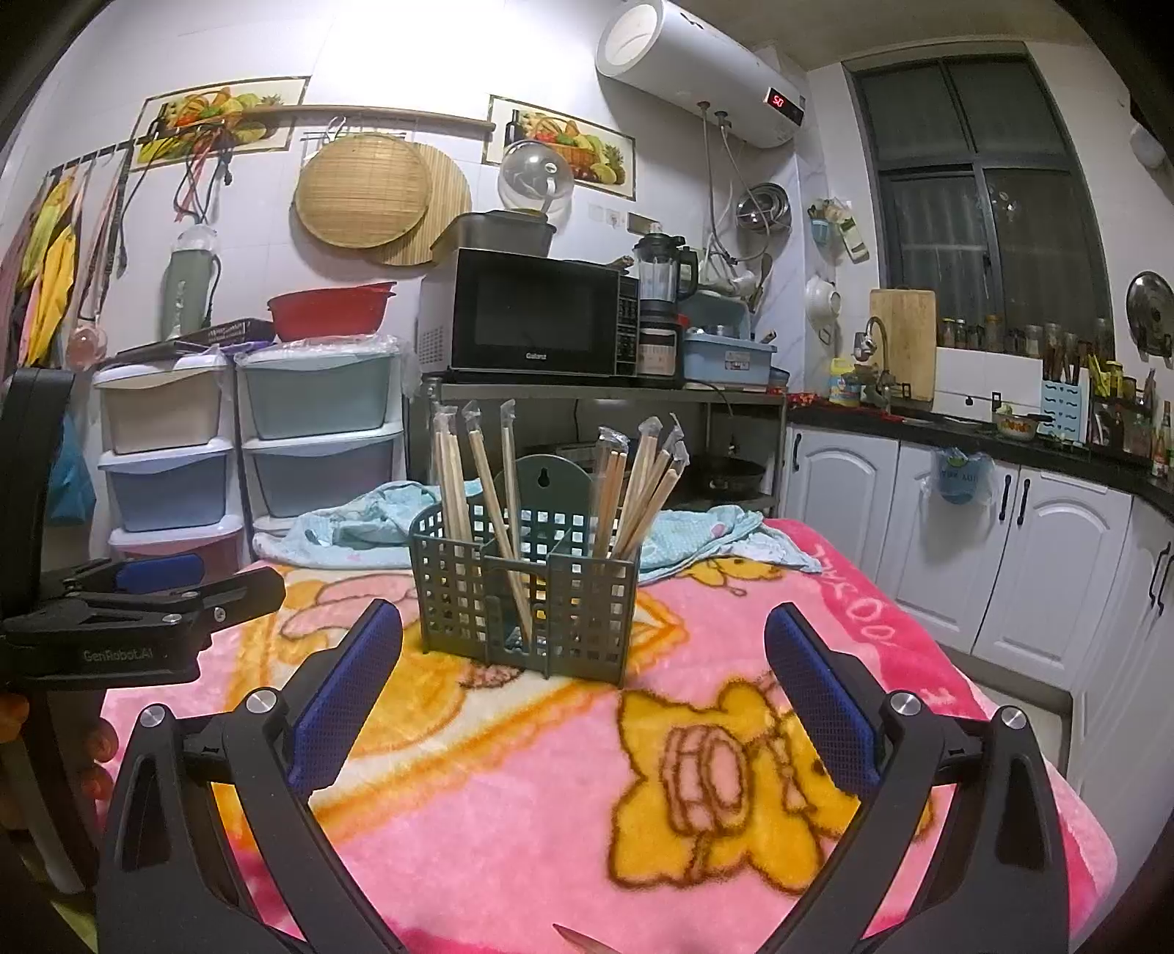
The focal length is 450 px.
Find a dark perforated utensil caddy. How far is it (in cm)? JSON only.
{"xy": [580, 601], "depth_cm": 31.4}
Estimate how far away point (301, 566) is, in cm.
48.2
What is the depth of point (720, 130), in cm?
142.8
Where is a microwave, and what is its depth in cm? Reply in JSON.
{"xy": [495, 312], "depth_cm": 86.7}
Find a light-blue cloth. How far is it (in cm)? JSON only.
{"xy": [360, 534], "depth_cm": 55.1}
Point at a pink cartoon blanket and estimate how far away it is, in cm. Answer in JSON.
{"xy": [666, 813], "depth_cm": 20.0}
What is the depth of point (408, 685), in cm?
30.3
